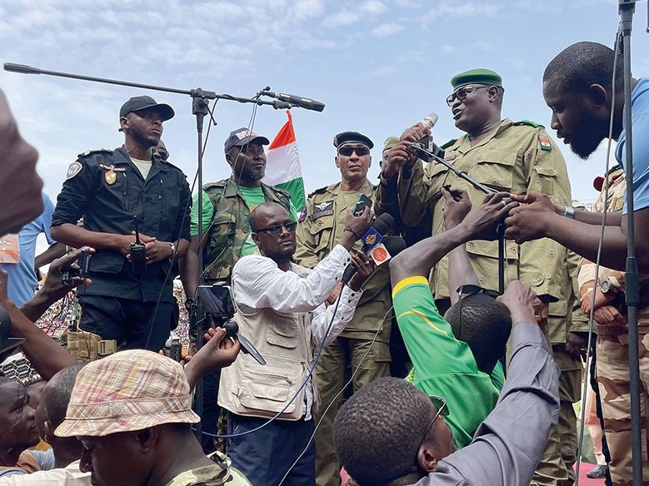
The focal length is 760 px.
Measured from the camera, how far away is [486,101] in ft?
15.8

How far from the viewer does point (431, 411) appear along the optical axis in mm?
1976

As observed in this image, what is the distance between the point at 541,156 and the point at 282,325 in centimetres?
191

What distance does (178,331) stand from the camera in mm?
9435

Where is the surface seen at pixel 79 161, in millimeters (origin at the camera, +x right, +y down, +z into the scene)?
(-1700, -570, 5292)

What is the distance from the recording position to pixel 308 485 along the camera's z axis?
4.66 metres

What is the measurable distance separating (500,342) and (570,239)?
18.7 inches

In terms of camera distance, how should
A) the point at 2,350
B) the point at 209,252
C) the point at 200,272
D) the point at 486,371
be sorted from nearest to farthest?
the point at 2,350
the point at 486,371
the point at 200,272
the point at 209,252

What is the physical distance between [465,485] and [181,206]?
4.15 meters

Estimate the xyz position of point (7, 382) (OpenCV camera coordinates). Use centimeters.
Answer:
(-120, 53, 289)

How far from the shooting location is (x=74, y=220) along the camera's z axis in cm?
523

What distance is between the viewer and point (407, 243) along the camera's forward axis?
17.3 feet

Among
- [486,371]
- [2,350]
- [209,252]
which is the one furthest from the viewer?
[209,252]

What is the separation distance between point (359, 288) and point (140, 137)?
2.16m

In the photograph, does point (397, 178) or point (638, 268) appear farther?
point (397, 178)

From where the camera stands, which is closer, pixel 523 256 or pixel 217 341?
pixel 217 341

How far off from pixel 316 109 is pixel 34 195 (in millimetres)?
4053

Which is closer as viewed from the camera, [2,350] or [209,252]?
[2,350]

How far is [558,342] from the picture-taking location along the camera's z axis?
13.2ft

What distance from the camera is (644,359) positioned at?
335 centimetres

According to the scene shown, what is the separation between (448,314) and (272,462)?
2.15 meters

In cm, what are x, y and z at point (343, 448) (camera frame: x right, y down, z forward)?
(5, 53, 194)

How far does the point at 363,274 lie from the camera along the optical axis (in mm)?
4335
